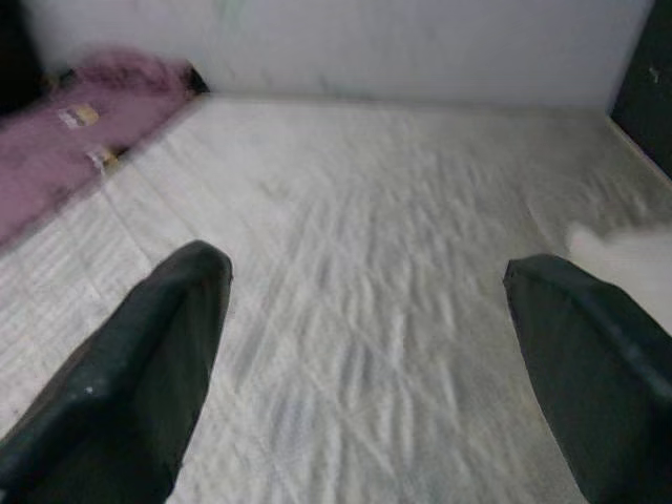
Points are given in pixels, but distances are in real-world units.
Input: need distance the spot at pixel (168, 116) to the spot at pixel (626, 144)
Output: 1247 millimetres
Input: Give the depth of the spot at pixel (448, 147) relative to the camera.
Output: 1109 millimetres
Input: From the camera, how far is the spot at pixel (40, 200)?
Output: 904 millimetres
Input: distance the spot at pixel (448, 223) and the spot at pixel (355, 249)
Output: 204 millimetres
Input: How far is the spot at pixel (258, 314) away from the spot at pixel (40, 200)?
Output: 596 millimetres
